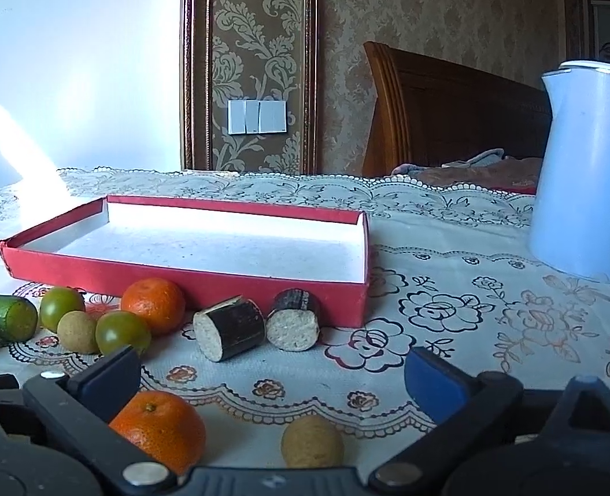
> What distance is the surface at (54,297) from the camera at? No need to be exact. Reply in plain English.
The distance between the camera and the surface at (54,297) comes out to 10in.
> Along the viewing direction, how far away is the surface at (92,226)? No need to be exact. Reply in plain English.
The depth at the surface at (92,226) is 18in.
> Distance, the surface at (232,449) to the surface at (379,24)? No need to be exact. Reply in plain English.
The actual distance between the surface at (232,449) and the surface at (379,24) is close to 57in.
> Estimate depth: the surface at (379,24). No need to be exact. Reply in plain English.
Along the camera's viewing axis, the surface at (379,24) is 52in out.
